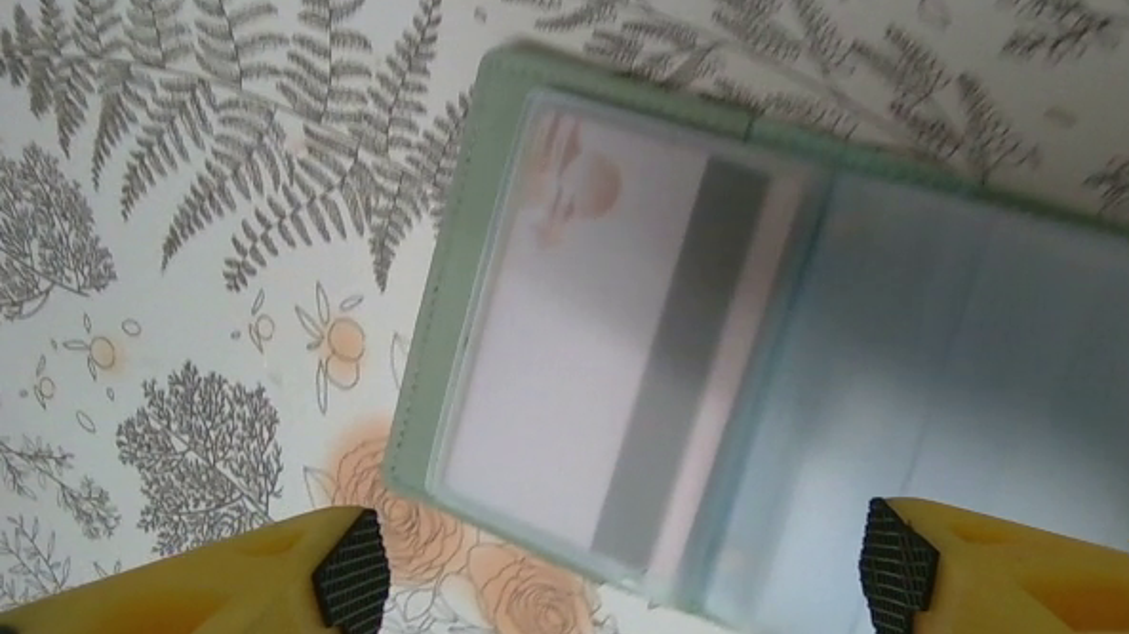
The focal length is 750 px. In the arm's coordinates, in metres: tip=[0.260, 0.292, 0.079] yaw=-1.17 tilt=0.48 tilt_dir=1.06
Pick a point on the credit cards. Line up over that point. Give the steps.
Credit cards: pixel (591, 347)
Where the gripper would land: (707, 412)
Offset right in the image ≈ -0.024 m
Offset up in the image ≈ 0.012 m
Image right, in the arm's axes = (cos(yaw), sin(yaw)) = (cos(-1.17), sin(-1.17)) = (0.390, -0.921)
Image up, in the arm's axes = (-sin(yaw), cos(yaw)) = (0.921, 0.390)
Move = offset right × image right + offset up × image up = -0.024 × (0.390, -0.921) + 0.012 × (0.921, 0.390) = (0.002, 0.027) m
Goal = tip + move = (0.260, 0.292) + (0.002, 0.027) = (0.262, 0.319) m
Length of the move = √(0.002² + 0.027²) = 0.027 m
Lined up before the move (within 0.02 m)? 0.027 ≥ 0.02, so no
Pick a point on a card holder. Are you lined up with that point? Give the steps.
Card holder: pixel (952, 368)
Where the gripper would land: (707, 412)
Offset right in the image ≈ 0.044 m
Offset up in the image ≈ 0.012 m
Image right, in the arm's axes = (cos(yaw), sin(yaw)) = (cos(-1.17), sin(-1.17)) = (0.390, -0.921)
Image up, in the arm's axes = (-sin(yaw), cos(yaw)) = (0.921, 0.390)
Move = offset right × image right + offset up × image up = 0.044 × (0.390, -0.921) + 0.012 × (0.921, 0.390) = (0.028, -0.036) m
Goal = tip + move = (0.260, 0.292) + (0.028, -0.036) = (0.288, 0.256) m
Length of the move = √(0.028² + (-0.036)²) = 0.046 m
Lined up (within 0.02 m)? 0.046 ≥ 0.02, so no
